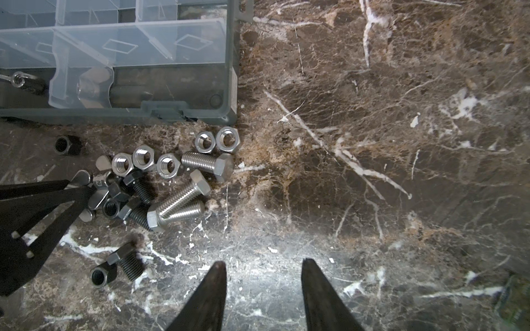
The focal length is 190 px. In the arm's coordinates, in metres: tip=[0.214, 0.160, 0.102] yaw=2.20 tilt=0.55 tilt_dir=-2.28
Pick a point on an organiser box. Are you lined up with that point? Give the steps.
Organiser box: at (171, 113)
Spot straight below the gripper: (275, 224)
Gap right in the picture ≈ -0.084 m
Gap up in the picture ≈ 0.094 m
Picture right, in the arm's axes = (cos(yaw), sin(yaw)) = (cos(2.20), sin(2.20)) = (-0.589, 0.808)
Picture up, in the arm's axes = (-sin(yaw), cos(yaw)) = (-0.808, -0.589)
Move = gap right · picture right + gap up · picture up = -0.084 · (-0.589, 0.808) + 0.094 · (-0.808, -0.589) = (-0.026, -0.123) m
Target = tip + move = (0.214, 0.160) + (-0.026, -0.123) = (0.188, 0.037) m
Length of the move = √((-0.026)² + (-0.123)²) = 0.126 m
Lined up (within 0.02 m)? 0.126 ≥ 0.02, so no
